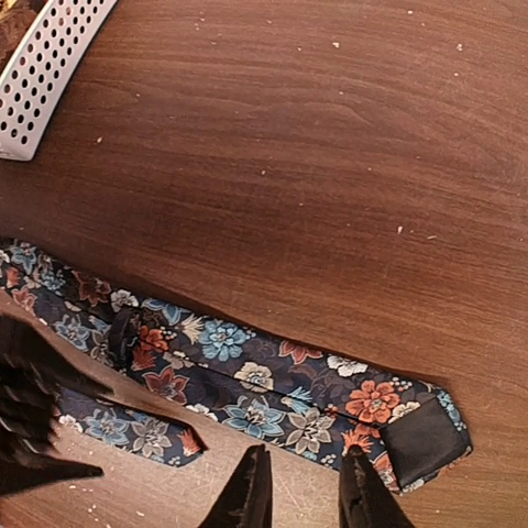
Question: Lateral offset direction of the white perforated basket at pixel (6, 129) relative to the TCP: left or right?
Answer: The answer is left.

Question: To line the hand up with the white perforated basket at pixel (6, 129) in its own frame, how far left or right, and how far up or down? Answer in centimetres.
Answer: The gripper should go 26.3cm left and 9.6cm up.

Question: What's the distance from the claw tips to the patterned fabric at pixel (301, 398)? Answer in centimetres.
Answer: Looks like 15.3cm.

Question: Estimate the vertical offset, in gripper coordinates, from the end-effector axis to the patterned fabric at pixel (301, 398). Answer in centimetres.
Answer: The gripper should go 9.4cm down.

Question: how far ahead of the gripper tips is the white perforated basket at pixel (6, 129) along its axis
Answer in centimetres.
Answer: Looks like 20.9cm.

